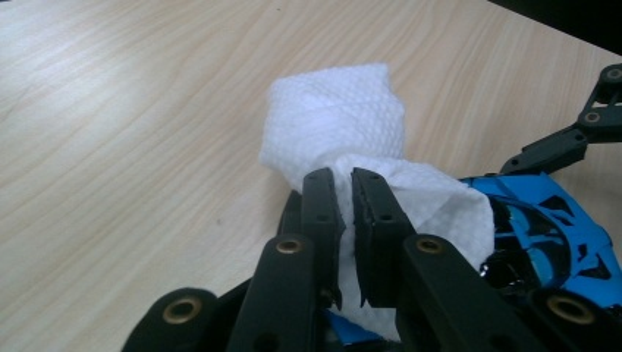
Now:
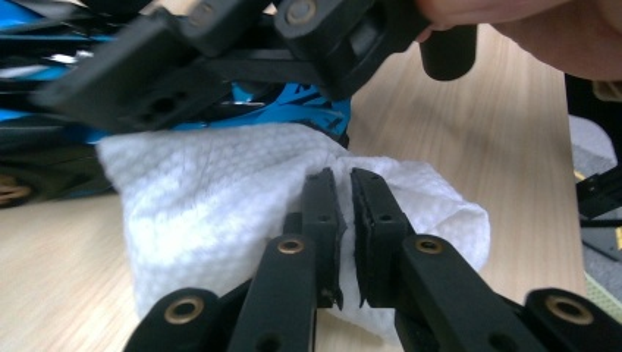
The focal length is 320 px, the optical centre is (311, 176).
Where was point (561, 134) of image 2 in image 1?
out of view
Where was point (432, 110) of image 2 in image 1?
out of view
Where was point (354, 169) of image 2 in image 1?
on the gripper
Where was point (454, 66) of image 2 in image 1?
out of view
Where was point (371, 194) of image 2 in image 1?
on the gripper
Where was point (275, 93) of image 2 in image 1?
[567, 265]
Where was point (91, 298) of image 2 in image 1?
out of view
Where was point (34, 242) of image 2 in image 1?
out of view
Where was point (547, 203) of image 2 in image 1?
out of view
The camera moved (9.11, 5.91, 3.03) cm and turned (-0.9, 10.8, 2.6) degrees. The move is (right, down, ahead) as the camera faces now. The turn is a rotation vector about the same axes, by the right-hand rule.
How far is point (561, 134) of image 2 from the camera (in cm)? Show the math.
Match in image 1: out of view, so can't triangulate
Depth by eye ≈ 19.2 cm
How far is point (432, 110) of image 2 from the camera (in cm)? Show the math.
Match in image 1: out of view, so can't triangulate
Depth by eye ≈ 17.0 cm
